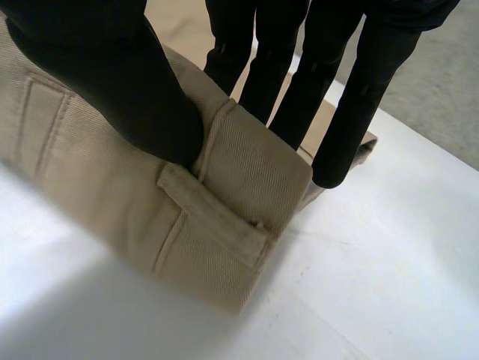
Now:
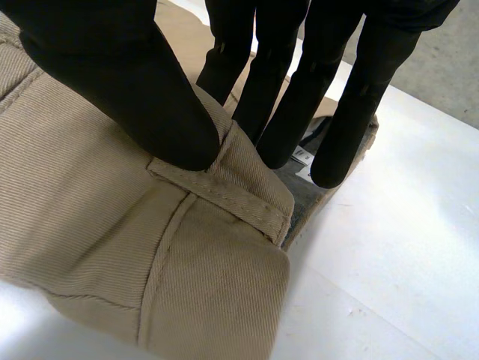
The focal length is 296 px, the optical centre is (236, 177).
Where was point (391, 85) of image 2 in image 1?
[391, 115]
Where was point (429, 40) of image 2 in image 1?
[432, 77]
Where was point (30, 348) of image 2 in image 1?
out of view
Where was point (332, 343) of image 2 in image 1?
out of view
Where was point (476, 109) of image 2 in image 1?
[471, 148]
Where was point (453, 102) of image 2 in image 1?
[450, 138]
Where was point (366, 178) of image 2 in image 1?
[366, 216]
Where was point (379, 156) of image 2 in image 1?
[378, 192]
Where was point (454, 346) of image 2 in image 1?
out of view
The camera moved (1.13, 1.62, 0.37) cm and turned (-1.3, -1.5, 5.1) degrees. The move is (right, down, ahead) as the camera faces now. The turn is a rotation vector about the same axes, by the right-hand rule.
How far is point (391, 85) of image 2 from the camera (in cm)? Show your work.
In image 1: (391, 115)
Lens distortion: small
Corrected for the turn = (391, 115) rotated by (1.3, 1.5, -5.1) degrees = (395, 93)
Parallax in y = 93 - 85 = 8 px, too small to triangulate
Depth by eye: about 57.4 cm
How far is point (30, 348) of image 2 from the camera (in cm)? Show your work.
In image 1: out of view, so can't triangulate
Depth by eye: about 10.3 cm
